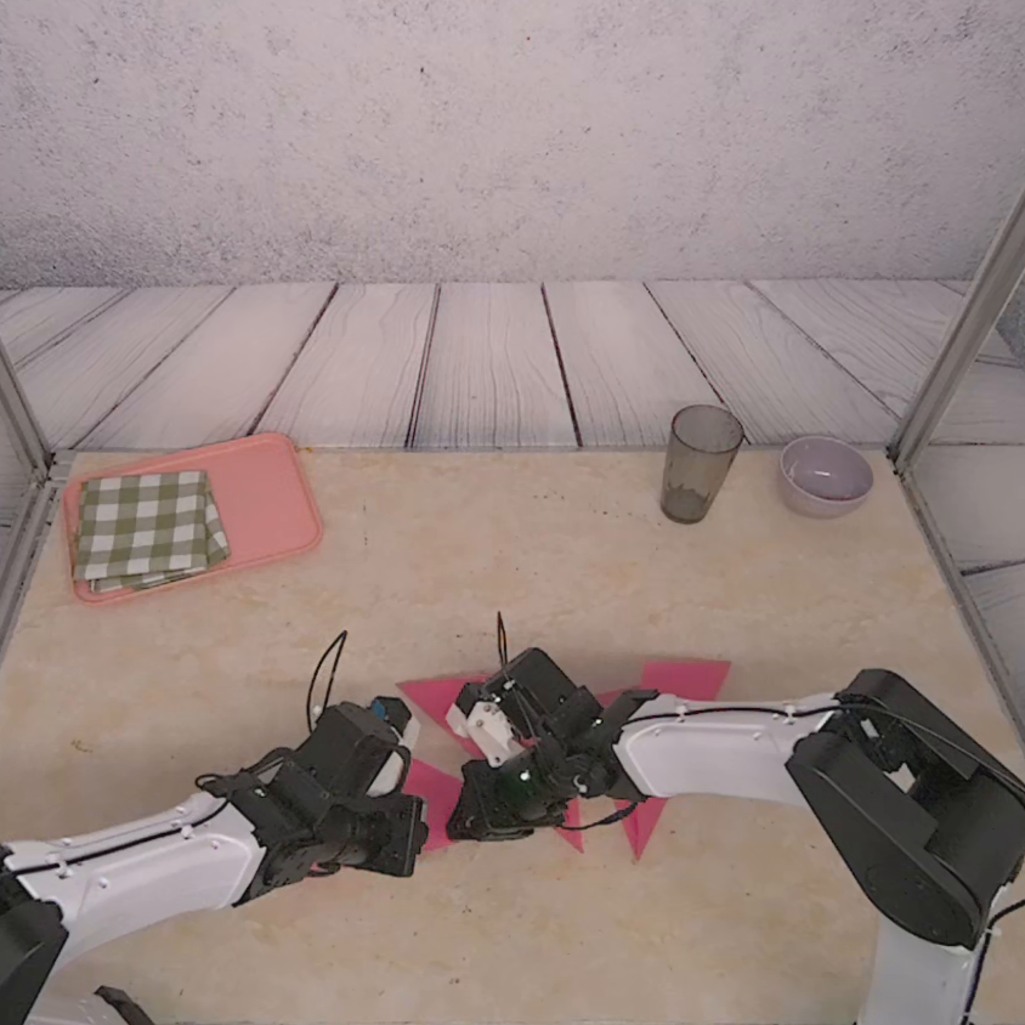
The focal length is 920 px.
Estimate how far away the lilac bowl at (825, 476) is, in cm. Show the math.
Endpoints: (777, 476), (873, 476)
True span ≈ 11.8 cm
Span in pixels = 873 - 777 = 96 px
Distance = focal length · true span / span in pixels = 920 · 11.8 / 96 = 113.1 cm
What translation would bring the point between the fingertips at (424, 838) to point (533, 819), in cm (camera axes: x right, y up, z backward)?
9.7, 3.6, 5.4
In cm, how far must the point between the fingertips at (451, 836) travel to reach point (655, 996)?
22.7
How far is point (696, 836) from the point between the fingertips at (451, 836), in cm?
23.8
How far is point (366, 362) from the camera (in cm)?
116.7
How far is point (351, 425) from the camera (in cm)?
124.2
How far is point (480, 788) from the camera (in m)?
0.82
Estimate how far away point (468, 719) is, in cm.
88.0
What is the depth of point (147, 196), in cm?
99.7
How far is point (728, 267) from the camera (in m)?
1.07
